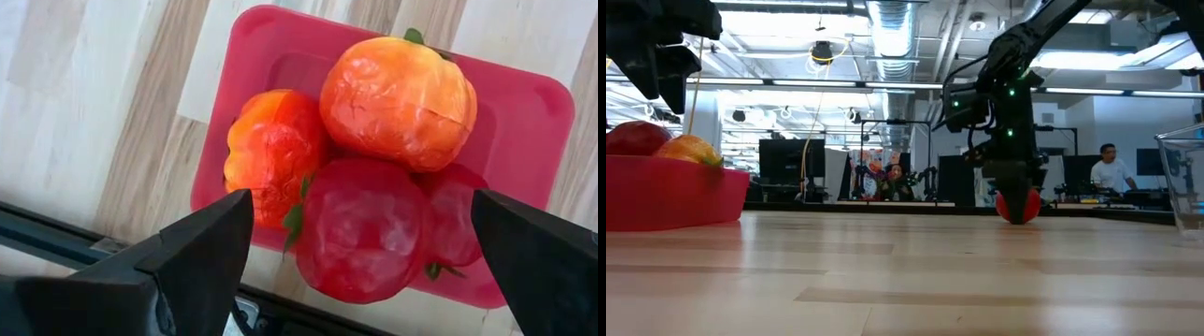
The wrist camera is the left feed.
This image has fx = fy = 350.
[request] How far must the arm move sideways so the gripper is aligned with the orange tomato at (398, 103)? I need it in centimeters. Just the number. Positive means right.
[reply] 2.0
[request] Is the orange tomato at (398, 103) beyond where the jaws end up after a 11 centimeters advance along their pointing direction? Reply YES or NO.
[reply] NO
